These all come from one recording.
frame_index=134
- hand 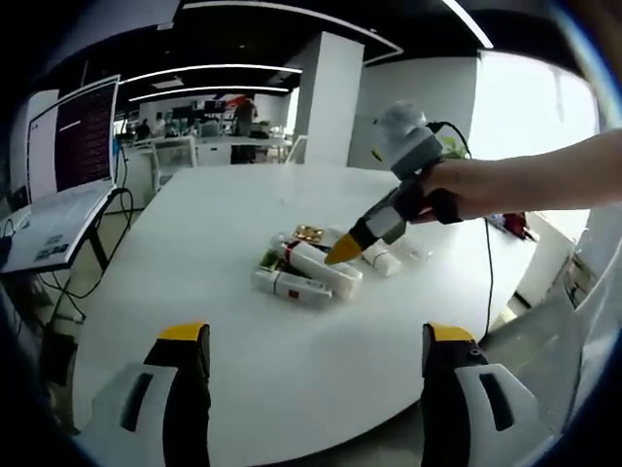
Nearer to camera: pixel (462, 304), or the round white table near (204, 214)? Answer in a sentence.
Pixel (462, 304) sits closer.
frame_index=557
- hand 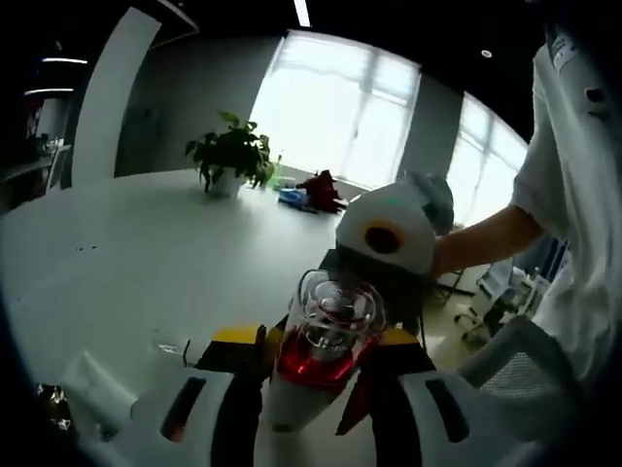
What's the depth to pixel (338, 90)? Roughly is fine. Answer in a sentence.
I'd say 194cm.
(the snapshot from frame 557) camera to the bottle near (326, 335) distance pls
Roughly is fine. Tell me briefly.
Looks like 8cm.
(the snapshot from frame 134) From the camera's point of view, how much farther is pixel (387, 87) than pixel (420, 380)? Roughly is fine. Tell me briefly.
Approximately 247cm.
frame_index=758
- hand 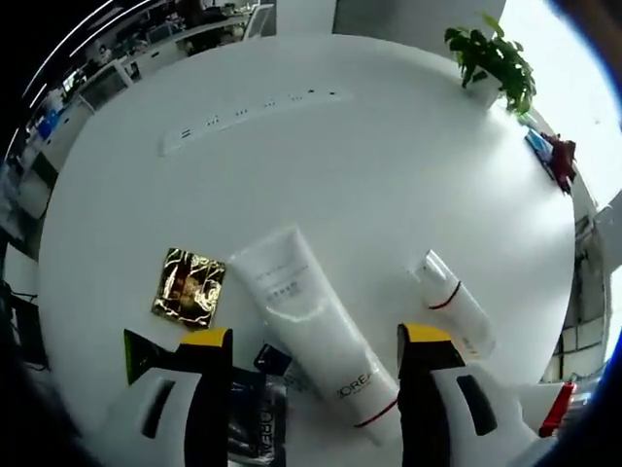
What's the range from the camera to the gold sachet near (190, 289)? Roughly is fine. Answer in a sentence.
The depth is 15cm.
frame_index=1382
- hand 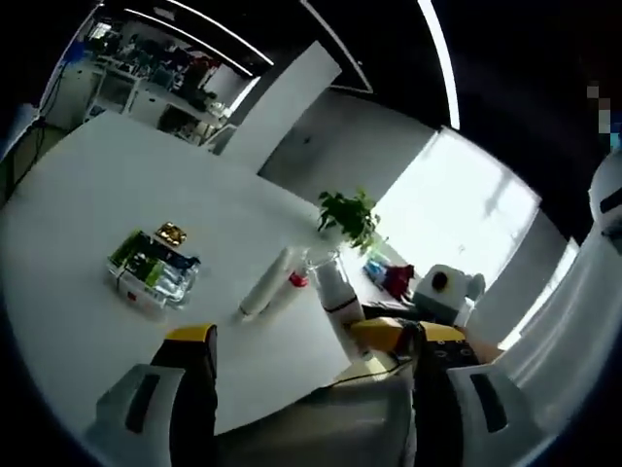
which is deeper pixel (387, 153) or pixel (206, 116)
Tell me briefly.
Looks like pixel (387, 153).
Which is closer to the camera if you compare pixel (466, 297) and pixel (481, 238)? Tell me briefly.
Looks like pixel (466, 297).
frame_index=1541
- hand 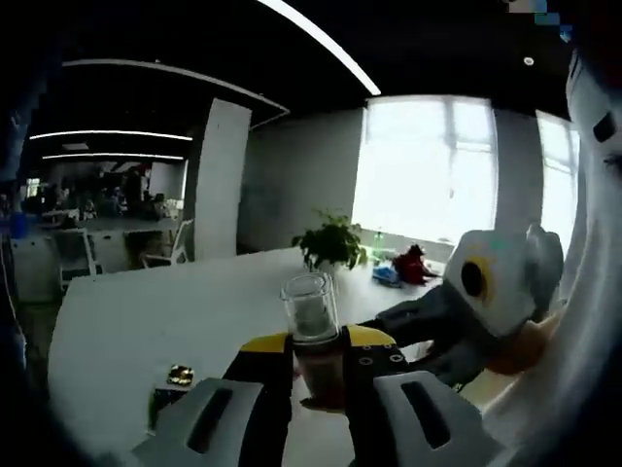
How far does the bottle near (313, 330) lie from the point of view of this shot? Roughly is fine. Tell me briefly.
Estimated at 10cm.
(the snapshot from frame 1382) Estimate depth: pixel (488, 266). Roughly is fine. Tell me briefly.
173cm.
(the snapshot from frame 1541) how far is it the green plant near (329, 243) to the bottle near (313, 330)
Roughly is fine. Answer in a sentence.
My estimate is 95cm.
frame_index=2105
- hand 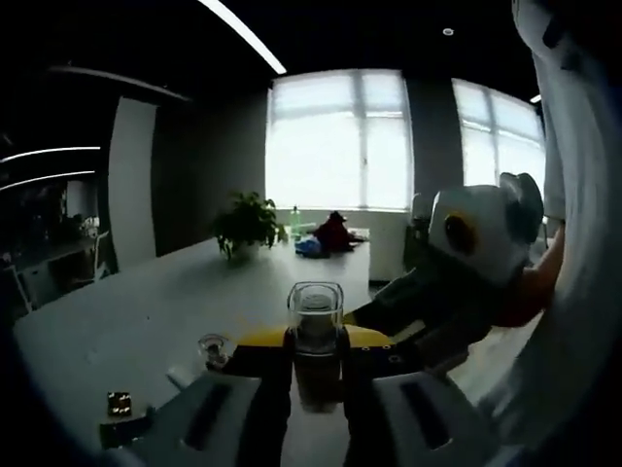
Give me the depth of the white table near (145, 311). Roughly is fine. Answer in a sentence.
That's 46cm.
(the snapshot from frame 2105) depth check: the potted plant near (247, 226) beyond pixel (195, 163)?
Nope
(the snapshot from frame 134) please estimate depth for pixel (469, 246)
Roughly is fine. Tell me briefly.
Looks like 53cm.
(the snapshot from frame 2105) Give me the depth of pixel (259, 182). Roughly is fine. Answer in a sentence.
I'd say 251cm.
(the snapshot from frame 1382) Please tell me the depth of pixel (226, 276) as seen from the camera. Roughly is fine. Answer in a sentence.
That's 41cm.
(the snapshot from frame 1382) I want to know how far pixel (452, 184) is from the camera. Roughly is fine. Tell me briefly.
About 212cm from the camera.
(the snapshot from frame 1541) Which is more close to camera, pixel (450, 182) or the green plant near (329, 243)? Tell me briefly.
The green plant near (329, 243), by the look of it.
